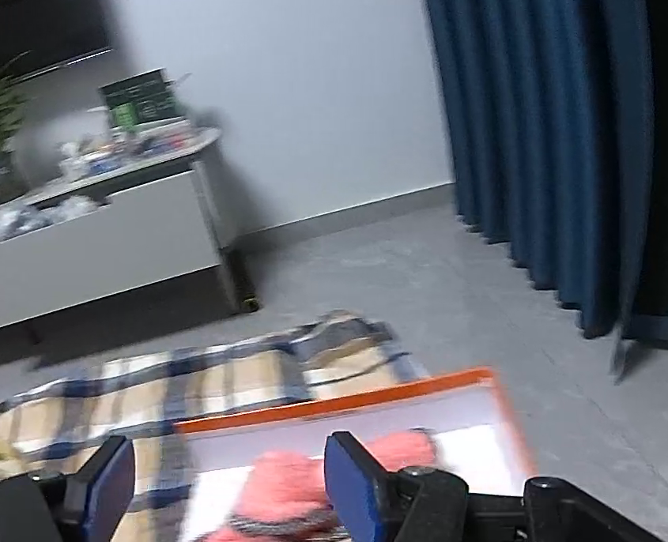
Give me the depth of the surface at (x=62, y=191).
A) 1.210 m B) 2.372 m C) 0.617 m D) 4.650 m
A
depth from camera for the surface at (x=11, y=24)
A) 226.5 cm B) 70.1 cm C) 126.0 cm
C
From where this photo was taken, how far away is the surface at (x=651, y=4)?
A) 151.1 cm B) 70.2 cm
B
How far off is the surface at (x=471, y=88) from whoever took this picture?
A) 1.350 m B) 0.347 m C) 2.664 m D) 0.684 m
A
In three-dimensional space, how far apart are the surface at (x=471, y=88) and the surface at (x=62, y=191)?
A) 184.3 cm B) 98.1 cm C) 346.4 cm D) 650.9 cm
B
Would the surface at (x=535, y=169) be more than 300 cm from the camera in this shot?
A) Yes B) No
B
